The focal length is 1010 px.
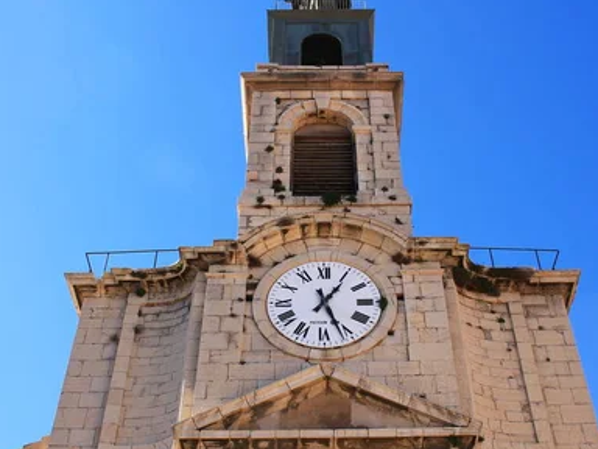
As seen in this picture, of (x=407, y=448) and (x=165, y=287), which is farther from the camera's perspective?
(x=165, y=287)

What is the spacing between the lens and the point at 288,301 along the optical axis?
15.9 metres

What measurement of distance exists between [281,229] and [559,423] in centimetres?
541

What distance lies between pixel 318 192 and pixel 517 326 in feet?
15.3

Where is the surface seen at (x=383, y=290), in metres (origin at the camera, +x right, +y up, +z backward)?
(1.35, -1.06, -16.00)

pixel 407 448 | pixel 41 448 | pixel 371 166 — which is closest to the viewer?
pixel 407 448

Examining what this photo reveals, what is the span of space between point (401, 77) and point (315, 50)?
11.1 ft

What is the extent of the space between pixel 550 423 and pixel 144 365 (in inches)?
250

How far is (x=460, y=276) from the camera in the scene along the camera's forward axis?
54.7 feet

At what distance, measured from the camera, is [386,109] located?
20102mm

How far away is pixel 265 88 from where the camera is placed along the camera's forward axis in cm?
2054

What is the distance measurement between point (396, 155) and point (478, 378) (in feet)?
17.1

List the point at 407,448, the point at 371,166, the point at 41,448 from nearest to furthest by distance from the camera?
1. the point at 407,448
2. the point at 41,448
3. the point at 371,166

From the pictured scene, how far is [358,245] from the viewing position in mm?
16781

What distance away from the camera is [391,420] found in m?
13.8

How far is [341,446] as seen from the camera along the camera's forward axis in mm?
13425

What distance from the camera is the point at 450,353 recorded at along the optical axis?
14.9 metres

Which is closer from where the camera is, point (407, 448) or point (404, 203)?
point (407, 448)

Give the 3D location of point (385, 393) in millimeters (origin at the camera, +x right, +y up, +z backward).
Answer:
(1199, -2344, -13889)

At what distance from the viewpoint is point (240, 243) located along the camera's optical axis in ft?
54.5

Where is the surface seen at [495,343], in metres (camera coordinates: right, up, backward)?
(3.18, -1.93, -16.17)

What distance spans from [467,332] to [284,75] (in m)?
7.09

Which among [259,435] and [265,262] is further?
[265,262]
